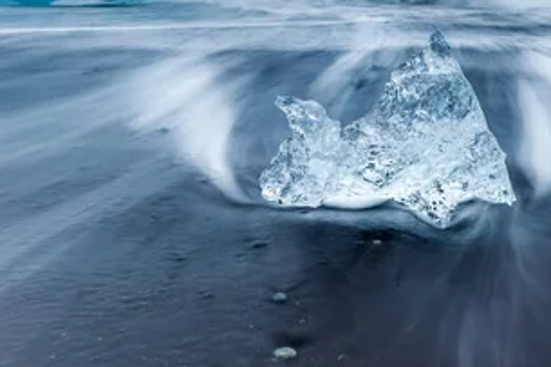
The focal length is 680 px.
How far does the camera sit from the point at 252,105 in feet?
18.9

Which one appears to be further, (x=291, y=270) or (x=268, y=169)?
(x=268, y=169)

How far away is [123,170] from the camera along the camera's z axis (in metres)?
4.16

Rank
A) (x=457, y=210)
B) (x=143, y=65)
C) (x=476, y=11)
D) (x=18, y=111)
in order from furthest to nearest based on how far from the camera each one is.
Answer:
(x=476, y=11)
(x=143, y=65)
(x=18, y=111)
(x=457, y=210)

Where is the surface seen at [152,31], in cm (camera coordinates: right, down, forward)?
(-188, -237, 1085)

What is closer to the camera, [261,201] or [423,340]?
[423,340]

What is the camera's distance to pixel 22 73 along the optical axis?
756 centimetres

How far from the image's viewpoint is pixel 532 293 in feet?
8.31

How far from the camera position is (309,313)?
245 cm

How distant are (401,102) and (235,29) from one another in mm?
7721

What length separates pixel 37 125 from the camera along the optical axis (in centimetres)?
533

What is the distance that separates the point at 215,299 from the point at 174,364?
0.41 metres

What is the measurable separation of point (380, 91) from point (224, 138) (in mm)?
1997

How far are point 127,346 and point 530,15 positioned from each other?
13475 millimetres

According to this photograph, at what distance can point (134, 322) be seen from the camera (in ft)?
8.05

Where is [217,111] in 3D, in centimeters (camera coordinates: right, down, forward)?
(-45, -59, 561)

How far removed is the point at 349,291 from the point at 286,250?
45 cm

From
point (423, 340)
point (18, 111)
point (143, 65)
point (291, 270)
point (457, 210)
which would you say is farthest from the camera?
point (143, 65)

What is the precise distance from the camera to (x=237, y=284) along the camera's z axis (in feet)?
8.80

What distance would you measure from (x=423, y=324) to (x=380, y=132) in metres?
1.44

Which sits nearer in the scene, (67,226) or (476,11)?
(67,226)

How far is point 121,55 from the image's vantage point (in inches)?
342

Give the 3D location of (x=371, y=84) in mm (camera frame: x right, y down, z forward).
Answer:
(933, -969, 6570)
